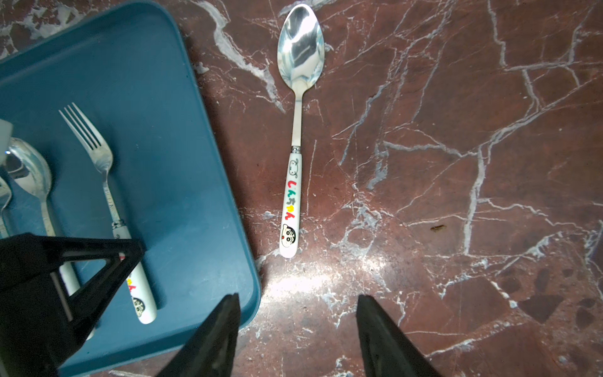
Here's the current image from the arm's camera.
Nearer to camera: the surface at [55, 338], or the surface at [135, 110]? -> In the depth comparison of the surface at [55, 338] and the surface at [135, 110], the closer one is the surface at [55, 338].
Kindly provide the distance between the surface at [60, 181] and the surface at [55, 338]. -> Measured point to point, the surface at [60, 181] and the surface at [55, 338] are 147mm apart.
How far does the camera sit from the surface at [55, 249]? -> Judging by eye, the surface at [55, 249] is 121mm from the camera.
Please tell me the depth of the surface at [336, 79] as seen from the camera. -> The distance between the lens and the surface at [336, 79] is 175mm.
